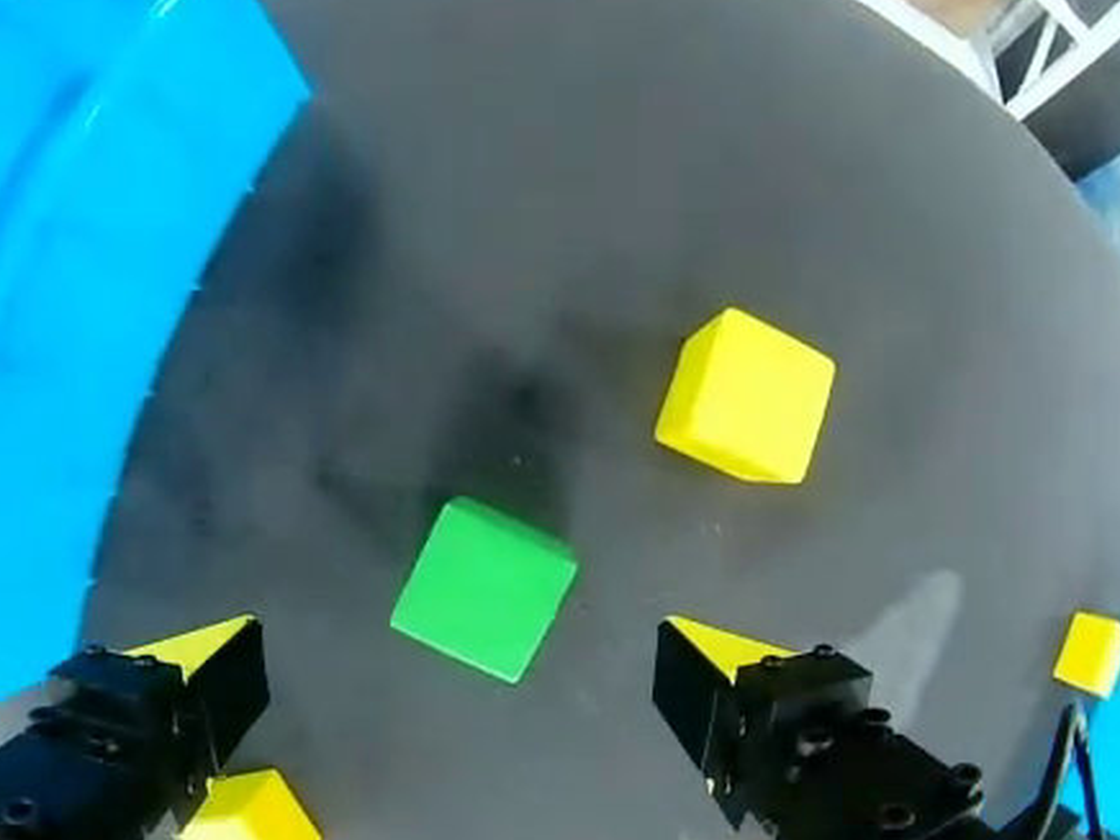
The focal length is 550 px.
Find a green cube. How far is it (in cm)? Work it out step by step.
Pixel: (486, 586)
Edges: (419, 558), (554, 622)
Apparent span = √((554 − 419)² + (622 − 558)²) = 149 px
Physical span ≈ 2.9 cm
Distance from the camera = focal length × physical span ÷ apparent span = 550 × 2.9 ÷ 149 = 10.7 cm
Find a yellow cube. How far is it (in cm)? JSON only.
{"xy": [250, 833], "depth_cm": 10.8}
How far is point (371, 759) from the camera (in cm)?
13.2
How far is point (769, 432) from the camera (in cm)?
9.9
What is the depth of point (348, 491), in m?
0.14
